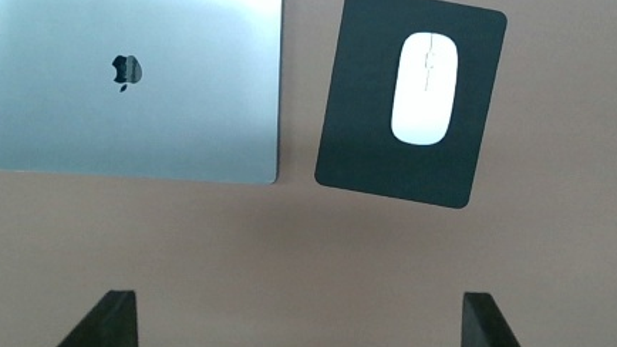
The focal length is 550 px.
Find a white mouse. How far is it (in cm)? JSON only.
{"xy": [427, 68], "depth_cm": 55.8}
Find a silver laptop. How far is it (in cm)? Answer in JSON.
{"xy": [124, 73], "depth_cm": 55.6}
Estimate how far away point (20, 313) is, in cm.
60.6
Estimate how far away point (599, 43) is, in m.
0.551
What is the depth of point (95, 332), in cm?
12.6
